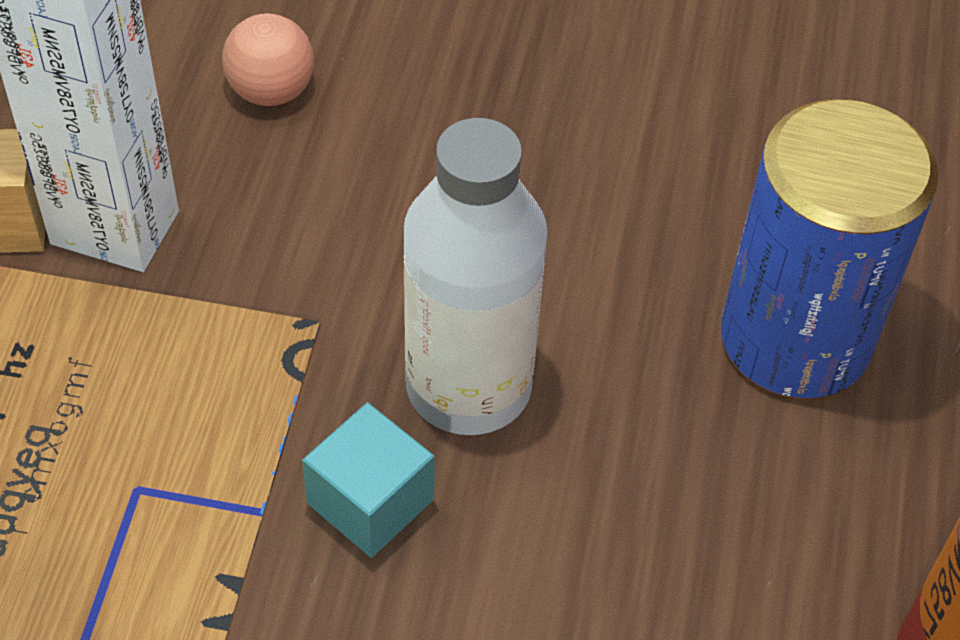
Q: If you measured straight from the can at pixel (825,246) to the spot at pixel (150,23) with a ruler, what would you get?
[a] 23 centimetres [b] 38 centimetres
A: b
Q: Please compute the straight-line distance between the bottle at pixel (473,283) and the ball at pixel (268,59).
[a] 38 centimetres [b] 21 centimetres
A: b
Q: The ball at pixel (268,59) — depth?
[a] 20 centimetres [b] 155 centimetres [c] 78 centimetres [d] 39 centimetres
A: c
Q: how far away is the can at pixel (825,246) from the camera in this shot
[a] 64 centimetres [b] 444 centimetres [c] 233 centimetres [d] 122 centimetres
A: a
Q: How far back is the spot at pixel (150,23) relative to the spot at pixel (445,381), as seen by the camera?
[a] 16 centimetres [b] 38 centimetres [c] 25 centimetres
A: a
